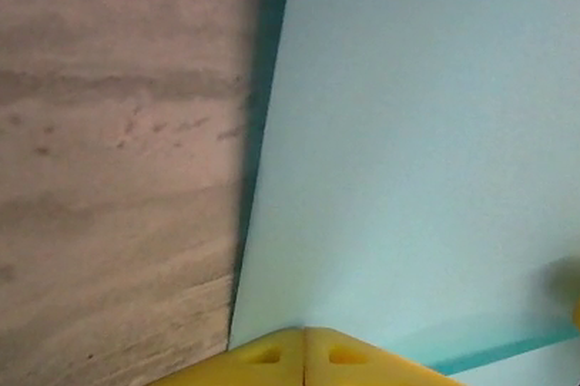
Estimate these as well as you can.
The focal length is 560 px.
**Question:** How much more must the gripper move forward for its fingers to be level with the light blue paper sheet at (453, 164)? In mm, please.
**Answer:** About 16 mm, forward only.

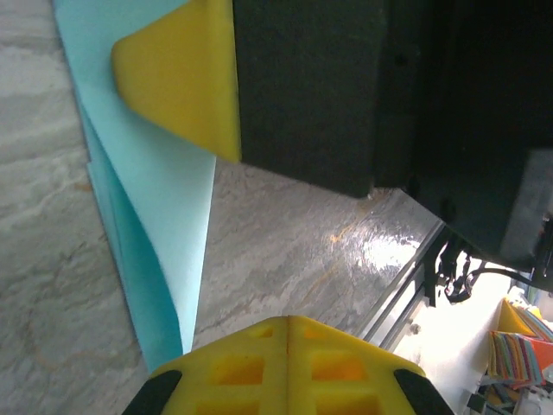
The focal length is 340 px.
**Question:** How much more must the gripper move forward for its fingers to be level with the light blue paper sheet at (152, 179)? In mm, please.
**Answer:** About 30 mm, forward only.

